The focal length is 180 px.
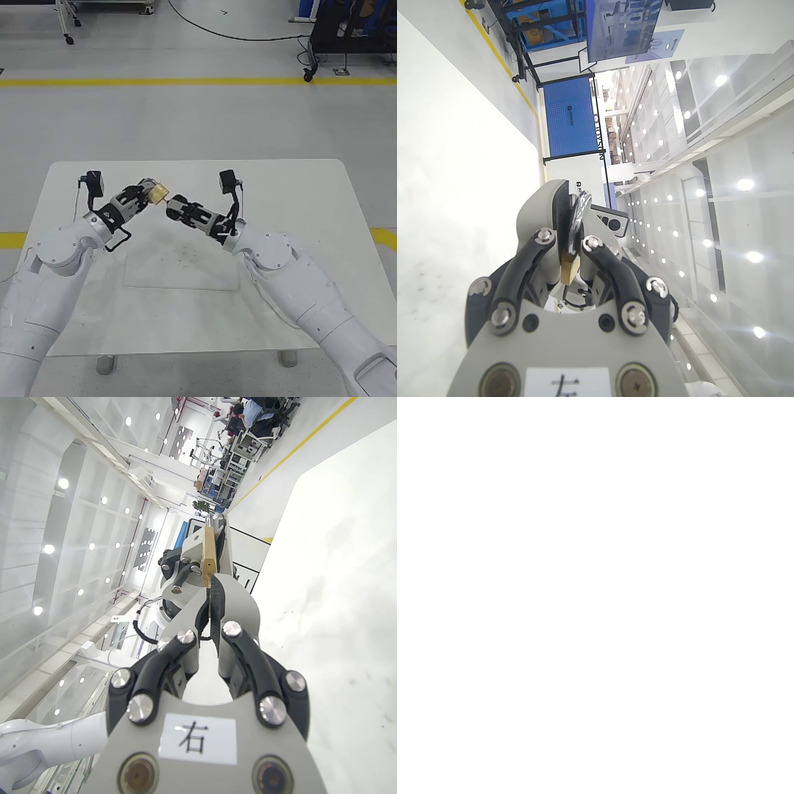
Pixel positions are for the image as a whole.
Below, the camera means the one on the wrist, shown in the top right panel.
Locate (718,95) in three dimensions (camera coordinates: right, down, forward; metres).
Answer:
(2.873, -2.394, 4.344)

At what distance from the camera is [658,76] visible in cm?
543.6

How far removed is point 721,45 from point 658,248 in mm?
6266

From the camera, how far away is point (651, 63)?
11.002 feet

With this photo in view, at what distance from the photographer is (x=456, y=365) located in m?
0.227

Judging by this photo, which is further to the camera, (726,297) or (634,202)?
(634,202)

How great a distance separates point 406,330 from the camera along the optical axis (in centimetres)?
16.3

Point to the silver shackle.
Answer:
(578, 214)

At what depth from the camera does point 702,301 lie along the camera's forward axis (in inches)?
224.14

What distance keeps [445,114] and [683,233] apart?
6.810 metres

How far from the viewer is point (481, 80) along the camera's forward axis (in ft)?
4.845

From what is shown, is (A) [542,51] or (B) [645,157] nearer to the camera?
(A) [542,51]

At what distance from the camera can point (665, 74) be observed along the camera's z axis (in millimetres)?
5161

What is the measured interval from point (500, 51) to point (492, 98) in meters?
0.728

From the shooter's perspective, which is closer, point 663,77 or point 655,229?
point 663,77

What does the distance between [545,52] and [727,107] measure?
4.056 metres

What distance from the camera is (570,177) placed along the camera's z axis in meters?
3.353

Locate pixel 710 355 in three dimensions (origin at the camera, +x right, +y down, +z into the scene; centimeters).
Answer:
(329.9, 446.6, 507.5)
